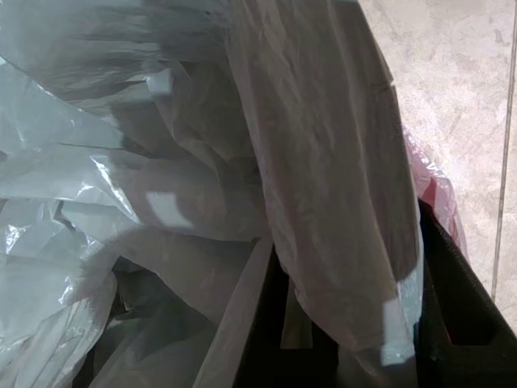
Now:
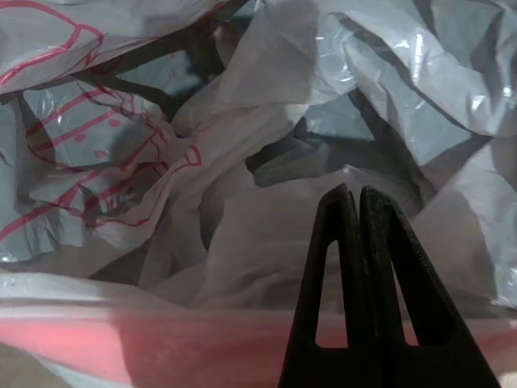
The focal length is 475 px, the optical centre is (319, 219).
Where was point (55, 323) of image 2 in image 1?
out of view
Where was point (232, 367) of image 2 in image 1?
out of view
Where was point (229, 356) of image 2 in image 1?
out of view
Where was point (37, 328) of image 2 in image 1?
out of view
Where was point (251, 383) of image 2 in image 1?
out of view
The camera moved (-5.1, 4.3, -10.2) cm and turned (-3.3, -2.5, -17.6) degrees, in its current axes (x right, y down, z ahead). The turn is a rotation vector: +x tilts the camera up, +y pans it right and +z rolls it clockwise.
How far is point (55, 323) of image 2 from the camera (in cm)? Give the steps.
Match in image 1: out of view, so can't triangulate
Depth ≈ 13.0 cm
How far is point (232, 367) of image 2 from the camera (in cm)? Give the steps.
Match in image 1: out of view, so can't triangulate
Depth ≈ 12.7 cm
